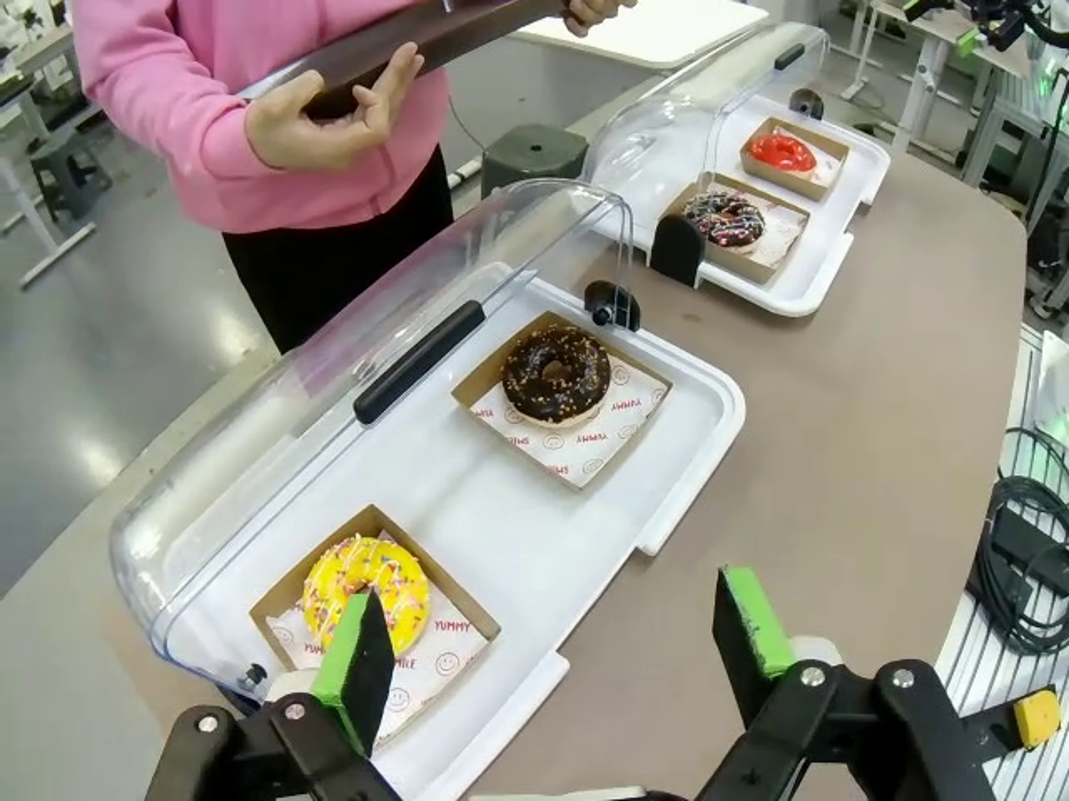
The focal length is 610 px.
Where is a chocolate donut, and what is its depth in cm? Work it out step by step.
Pixel: (555, 374)
Edges: (529, 417), (585, 332)
Apparent size = sqrt((585 - 529)^2 + (417 - 332)^2) = 102 px
Real size ≈ 9.0 cm
Distance from the camera = focal length * real size / apparent size = 610 * 9.0 / 102 = 53.8 cm
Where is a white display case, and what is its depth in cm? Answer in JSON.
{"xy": [288, 466], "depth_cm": 29.6}
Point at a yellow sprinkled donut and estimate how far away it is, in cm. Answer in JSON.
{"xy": [361, 563], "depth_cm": 41.6}
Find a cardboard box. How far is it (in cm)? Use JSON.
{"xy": [573, 454], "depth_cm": 50.1}
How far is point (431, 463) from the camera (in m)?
0.50
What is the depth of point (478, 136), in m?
2.41
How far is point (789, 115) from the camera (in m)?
0.80
